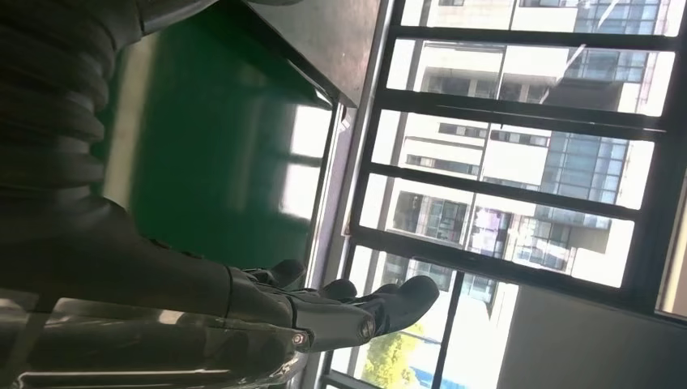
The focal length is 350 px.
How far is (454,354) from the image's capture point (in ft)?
7.138

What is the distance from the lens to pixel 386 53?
245.0 cm

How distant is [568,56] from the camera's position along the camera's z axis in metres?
2.091

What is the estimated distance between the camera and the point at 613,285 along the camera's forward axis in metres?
1.898

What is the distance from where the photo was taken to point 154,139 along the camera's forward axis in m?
0.408

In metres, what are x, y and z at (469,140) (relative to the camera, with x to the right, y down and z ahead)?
(0.822, -0.380, 2.251)

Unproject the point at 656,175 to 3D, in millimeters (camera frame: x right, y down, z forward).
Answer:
(1700, -129, 1867)

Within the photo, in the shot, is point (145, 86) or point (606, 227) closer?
point (145, 86)

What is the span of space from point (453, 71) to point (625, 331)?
1.785m

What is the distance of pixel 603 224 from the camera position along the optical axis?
1.959 m

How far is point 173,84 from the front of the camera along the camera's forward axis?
1.361 ft

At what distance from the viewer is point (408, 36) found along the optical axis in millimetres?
2419

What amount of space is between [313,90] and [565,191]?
1944 mm

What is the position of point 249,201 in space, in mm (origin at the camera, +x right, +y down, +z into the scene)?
(-155, 3, 587)

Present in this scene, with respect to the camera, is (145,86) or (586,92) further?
(586,92)

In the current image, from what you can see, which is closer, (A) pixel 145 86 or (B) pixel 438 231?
(A) pixel 145 86

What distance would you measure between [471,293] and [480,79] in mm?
1372

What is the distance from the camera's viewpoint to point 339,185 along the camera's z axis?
215.3 cm

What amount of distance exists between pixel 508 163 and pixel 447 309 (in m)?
0.994

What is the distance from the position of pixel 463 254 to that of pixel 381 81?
1285 mm

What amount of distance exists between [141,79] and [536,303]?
2182 mm
